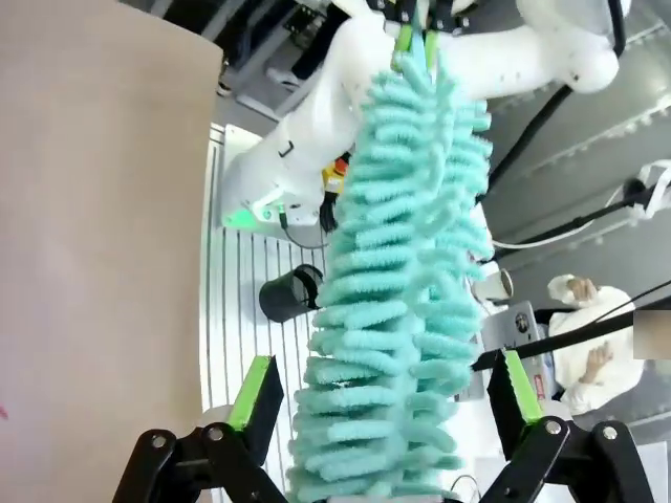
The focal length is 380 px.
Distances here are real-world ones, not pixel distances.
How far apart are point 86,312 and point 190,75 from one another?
1.397 ft

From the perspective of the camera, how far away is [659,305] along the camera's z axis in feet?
1.04

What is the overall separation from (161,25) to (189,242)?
42.0 centimetres

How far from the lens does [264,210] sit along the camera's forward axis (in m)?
0.68

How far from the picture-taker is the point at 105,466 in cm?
28.8

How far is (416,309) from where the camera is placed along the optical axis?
155mm

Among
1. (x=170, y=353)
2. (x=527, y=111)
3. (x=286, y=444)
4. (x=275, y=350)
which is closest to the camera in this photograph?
(x=170, y=353)

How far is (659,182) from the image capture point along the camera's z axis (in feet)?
2.60

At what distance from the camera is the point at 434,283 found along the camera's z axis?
0.16 m

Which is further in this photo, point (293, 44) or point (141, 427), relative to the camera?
point (293, 44)

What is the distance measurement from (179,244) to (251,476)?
16.51 inches

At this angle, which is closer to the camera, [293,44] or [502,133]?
[293,44]

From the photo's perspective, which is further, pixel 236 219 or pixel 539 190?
pixel 539 190

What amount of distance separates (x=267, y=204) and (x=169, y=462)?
60.9cm

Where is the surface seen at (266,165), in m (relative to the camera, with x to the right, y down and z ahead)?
(-0.113, -0.152, 0.611)

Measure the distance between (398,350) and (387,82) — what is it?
153 mm

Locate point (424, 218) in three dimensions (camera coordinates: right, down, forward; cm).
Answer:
(4.3, -1.9, 18.0)

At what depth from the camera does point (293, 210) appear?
0.69 m

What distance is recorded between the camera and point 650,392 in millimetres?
2071

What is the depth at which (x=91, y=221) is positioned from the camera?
371 mm

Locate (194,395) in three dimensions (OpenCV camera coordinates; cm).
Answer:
(-16.1, 15.9, 39.6)

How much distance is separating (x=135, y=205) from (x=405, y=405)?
412 mm

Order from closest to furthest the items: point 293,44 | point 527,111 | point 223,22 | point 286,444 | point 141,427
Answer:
point 141,427 → point 286,444 → point 223,22 → point 293,44 → point 527,111
